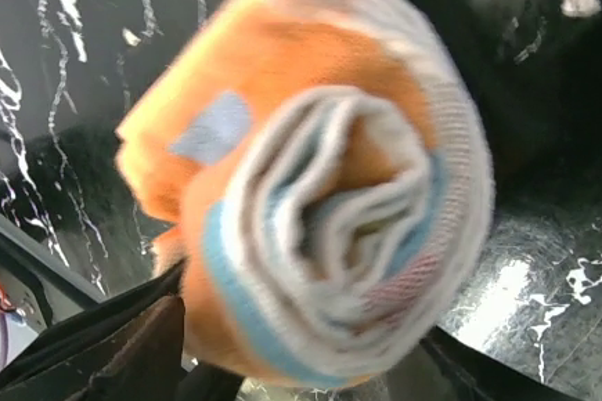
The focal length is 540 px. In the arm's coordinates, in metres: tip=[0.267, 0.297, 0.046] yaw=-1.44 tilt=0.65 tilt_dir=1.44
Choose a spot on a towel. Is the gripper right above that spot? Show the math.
Towel: pixel (306, 145)
Going straight down, the gripper lands at: (352, 234)
Offset right in the picture ≈ 0.011 m (measured in the arm's xy plane; from this camera angle, the point appears left of the landing spot)
Offset up in the picture ≈ 0.057 m
Picture right, in the arm's axes = (cos(yaw), sin(yaw)) = (cos(-1.44), sin(-1.44)) = (0.130, -0.991)
Picture up, in the arm's axes = (-sin(yaw), cos(yaw)) = (0.991, 0.130)
Move = offset right × picture right + offset up × picture up = 0.011 × (0.130, -0.991) + 0.057 × (0.991, 0.130) = (0.058, -0.003) m
Goal = tip + move = (0.267, 0.297) + (0.058, -0.003) = (0.325, 0.294) m
Distance to move = √(0.058² + (-0.003)²) = 0.058 m
Lined up (within 0.02 m)? 0.058 ≥ 0.02, so no
